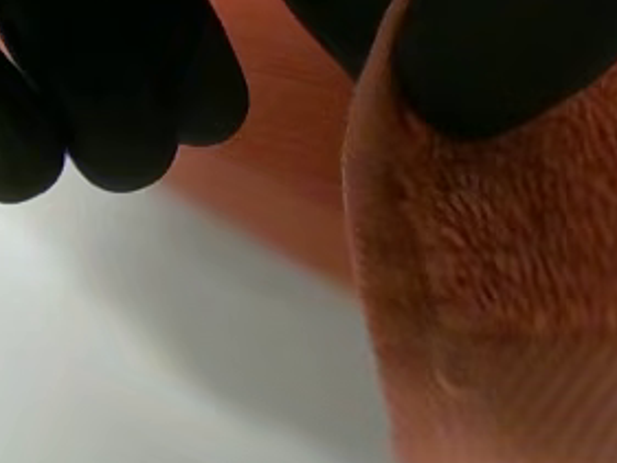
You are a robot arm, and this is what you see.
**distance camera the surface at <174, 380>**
Approx. 206 millimeters.

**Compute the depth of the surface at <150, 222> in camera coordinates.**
Approx. 219 millimeters.

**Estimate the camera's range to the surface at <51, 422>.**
Approx. 213 millimeters.

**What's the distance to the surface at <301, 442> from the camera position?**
Approx. 193 millimeters.

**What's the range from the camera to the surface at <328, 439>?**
Approx. 192 millimeters.

